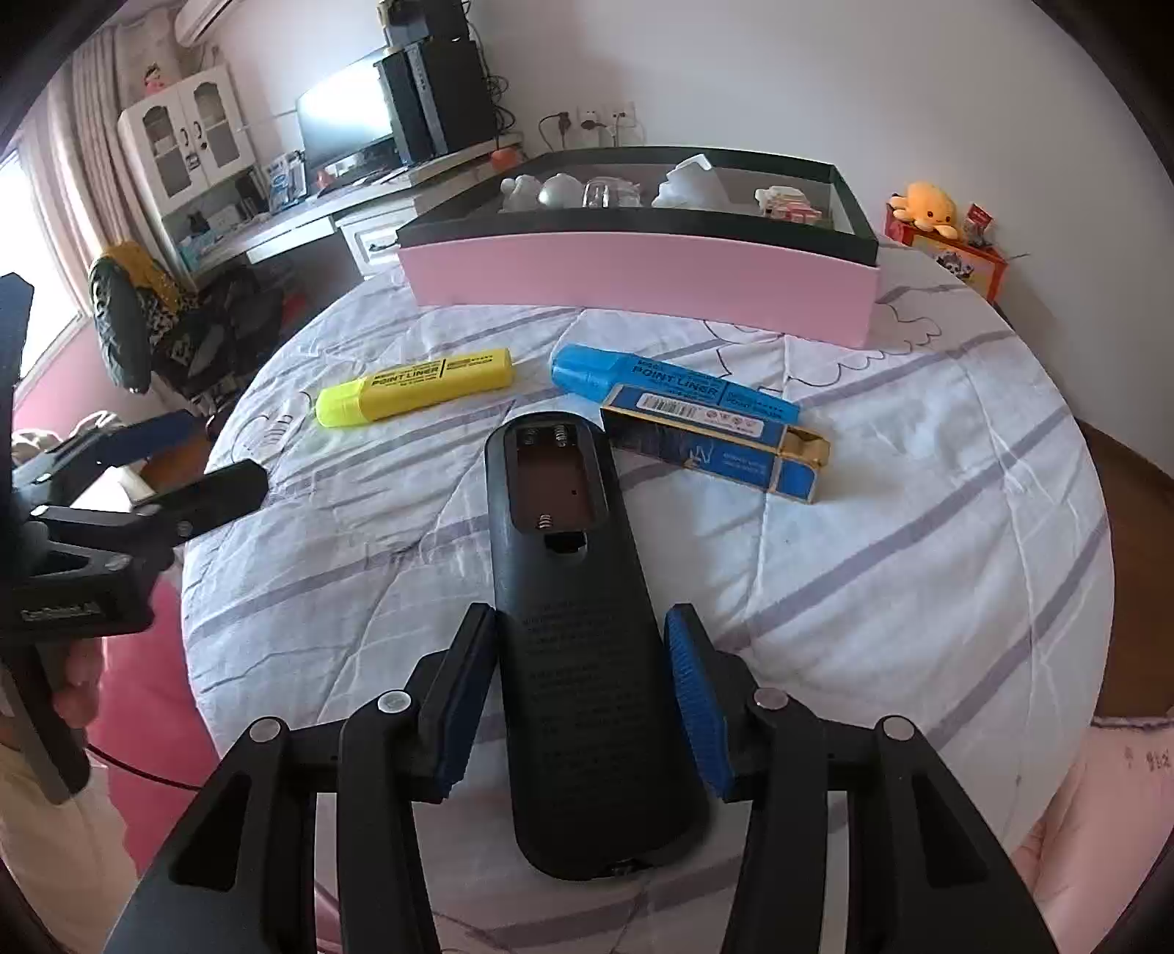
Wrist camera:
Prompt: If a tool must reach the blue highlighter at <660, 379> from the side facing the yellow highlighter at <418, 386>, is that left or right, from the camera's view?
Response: left

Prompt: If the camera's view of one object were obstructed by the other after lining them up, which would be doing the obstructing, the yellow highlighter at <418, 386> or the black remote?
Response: the black remote

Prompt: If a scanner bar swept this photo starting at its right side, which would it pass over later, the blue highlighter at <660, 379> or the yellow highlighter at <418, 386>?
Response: the yellow highlighter

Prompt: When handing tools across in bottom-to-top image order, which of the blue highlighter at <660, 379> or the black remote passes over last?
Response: the blue highlighter

